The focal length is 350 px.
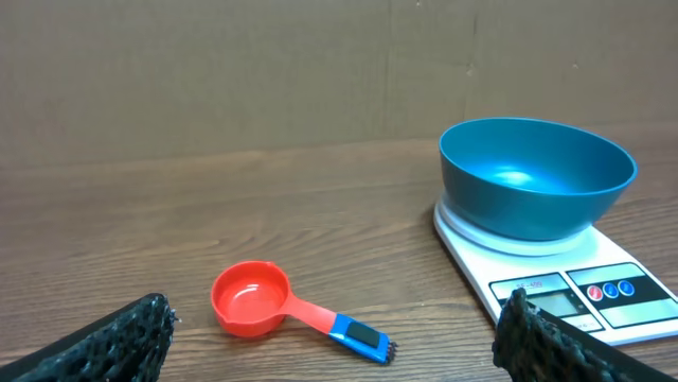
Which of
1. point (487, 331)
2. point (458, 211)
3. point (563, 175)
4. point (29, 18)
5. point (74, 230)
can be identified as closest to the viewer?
point (487, 331)

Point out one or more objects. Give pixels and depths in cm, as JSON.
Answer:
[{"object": "bowl", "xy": [530, 207], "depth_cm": 27.6}]

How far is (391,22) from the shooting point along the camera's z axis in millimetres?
536

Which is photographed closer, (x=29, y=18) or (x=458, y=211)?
(x=458, y=211)

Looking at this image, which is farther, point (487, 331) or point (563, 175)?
point (563, 175)

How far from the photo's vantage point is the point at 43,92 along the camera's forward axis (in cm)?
51.9

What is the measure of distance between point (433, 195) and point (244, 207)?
0.815 ft

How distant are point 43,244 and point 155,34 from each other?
31.9 cm

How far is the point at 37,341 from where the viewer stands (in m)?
0.283

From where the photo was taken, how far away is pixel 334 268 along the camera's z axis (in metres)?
0.344

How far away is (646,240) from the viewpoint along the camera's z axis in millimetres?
365

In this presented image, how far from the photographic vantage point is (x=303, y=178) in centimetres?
50.7

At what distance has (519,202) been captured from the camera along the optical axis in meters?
0.277

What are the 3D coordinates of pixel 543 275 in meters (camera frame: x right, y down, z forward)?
(0.177, 0.072, 0.297)

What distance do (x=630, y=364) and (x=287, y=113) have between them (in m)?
0.565

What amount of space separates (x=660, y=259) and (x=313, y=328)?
0.349m

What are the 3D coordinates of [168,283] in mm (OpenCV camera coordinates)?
(-167, 89, 333)

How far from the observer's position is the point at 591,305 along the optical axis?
275 mm
